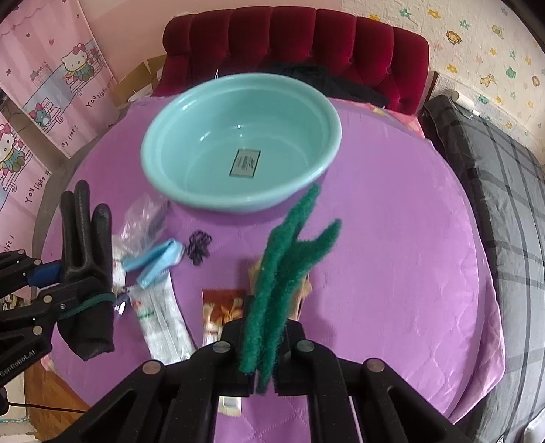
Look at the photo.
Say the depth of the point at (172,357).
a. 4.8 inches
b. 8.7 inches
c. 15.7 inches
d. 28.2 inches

b

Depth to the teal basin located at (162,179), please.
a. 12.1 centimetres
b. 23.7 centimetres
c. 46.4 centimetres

b

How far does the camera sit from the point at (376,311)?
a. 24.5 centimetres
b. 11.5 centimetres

a

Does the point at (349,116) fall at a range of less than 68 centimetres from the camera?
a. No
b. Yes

b

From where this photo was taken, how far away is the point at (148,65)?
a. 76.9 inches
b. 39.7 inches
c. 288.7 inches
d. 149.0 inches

b

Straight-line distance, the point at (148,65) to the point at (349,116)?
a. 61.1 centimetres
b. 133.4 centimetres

b

